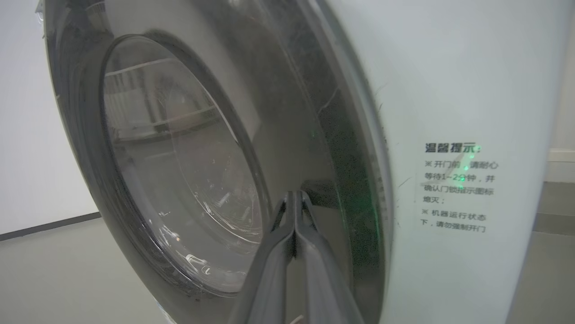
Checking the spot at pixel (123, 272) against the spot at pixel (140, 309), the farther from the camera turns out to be the spot at pixel (123, 272).
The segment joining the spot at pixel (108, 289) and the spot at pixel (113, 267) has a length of 10 cm.
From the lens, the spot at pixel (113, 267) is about 81 cm away.
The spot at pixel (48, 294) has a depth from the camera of 73 cm.
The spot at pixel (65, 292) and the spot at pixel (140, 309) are 36 cm apart.
